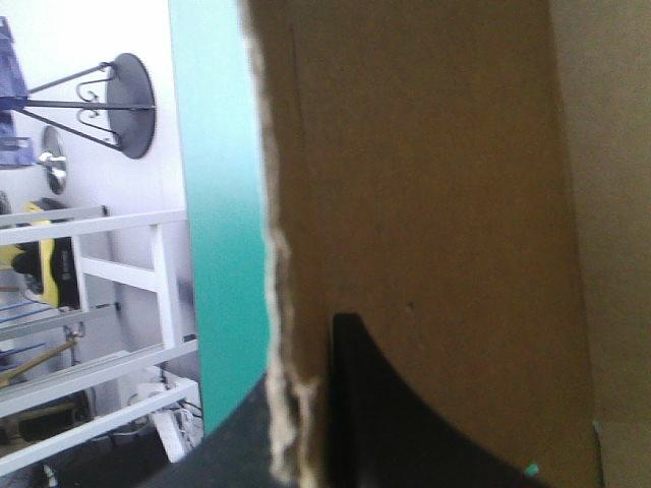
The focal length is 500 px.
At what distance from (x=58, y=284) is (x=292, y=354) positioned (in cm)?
382.1

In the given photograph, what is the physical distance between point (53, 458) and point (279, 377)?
8.496ft

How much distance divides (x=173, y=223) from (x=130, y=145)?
634 millimetres

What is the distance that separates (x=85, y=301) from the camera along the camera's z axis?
11.123ft

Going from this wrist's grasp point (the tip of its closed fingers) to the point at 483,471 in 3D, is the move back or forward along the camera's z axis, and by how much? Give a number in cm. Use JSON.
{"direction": "back", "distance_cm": 6.0}

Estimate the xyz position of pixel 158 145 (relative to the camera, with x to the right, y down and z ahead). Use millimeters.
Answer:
(-875, -393, 2710)

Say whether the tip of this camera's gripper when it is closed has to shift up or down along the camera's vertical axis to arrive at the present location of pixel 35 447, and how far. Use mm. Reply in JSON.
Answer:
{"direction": "down", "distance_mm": 828}

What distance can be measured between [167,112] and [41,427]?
7.678ft

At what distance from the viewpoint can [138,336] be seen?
3170 millimetres

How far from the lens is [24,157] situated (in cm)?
231.2

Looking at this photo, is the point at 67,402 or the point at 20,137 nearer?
the point at 20,137

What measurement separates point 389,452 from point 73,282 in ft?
12.615

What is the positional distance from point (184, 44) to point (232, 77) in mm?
104

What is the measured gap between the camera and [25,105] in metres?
2.339

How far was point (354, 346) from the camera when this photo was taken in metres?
0.098

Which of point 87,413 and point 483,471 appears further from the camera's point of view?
point 87,413

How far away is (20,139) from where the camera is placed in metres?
2.351

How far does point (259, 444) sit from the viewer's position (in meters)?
0.069

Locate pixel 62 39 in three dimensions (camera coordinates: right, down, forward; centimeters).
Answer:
(-167.7, -116.9, 329.7)

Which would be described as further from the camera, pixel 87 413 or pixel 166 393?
pixel 87 413

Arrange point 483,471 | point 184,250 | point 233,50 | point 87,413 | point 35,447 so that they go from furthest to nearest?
point 87,413 > point 184,250 > point 35,447 > point 233,50 > point 483,471

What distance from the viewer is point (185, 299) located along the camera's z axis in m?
2.660

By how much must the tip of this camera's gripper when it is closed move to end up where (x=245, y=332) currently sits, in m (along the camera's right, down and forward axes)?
(-0.088, 0.100, 0.458)

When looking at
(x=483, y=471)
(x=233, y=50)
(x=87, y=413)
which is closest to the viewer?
(x=483, y=471)

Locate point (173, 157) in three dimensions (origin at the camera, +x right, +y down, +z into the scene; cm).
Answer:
(-76.8, -32.2, 262.0)

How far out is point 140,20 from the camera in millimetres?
2642

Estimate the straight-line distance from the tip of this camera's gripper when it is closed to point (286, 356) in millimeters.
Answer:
28
